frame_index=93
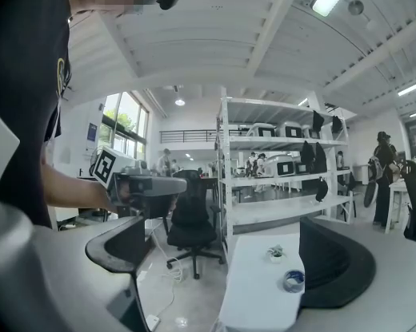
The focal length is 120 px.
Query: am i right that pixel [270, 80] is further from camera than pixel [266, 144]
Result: Yes.
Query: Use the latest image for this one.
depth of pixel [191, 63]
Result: It's 1.56 m away.
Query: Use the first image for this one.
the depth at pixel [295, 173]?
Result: Estimated at 1.25 m.
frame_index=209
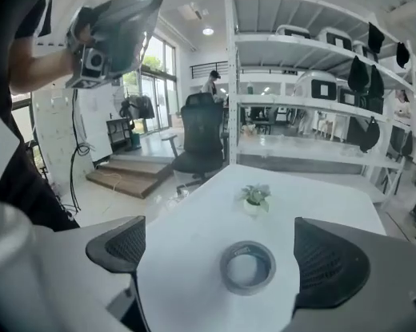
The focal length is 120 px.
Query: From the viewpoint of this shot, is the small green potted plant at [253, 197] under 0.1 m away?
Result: No.
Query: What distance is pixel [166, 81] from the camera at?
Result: It's about 4.48 m away.
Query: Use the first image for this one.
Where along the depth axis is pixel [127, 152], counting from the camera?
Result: Estimated at 4.45 m.
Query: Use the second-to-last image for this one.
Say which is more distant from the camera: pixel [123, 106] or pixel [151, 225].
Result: pixel [123, 106]
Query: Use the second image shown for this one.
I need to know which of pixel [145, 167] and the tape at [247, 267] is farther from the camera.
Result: Probably pixel [145, 167].
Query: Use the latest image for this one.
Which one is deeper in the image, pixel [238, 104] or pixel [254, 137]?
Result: Pixel [254, 137] is the farther one.
